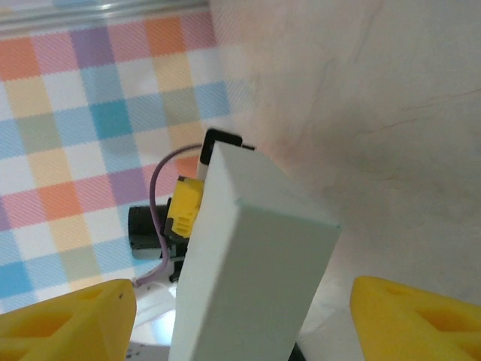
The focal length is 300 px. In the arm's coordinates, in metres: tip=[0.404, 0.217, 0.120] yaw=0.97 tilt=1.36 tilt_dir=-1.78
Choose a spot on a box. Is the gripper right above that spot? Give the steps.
Box: pixel (248, 271)
Going straight down, the gripper lands: right of the image
Gap right in the image ≈ -0.011 m
Gap up in the image ≈ -0.009 m
Image right, in the arm's axes = (cos(yaw), sin(yaw)) = (cos(0.97), sin(0.97)) = (0.565, 0.825)
Image up, in the arm's axes = (-sin(yaw), cos(yaw)) = (-0.825, 0.565)
Move = gap right × image right + gap up × image up = -0.011 × (0.565, 0.825) + (-0.009) × (-0.825, 0.565) = (0.001, -0.014) m
Goal = tip + move = (0.404, 0.217) + (0.001, -0.014) = (0.405, 0.203) m
Distance to move = √(0.001² + (-0.014)²) = 0.014 m
Lined up (within 0.02 m)? 0.014 < 0.02, so yes
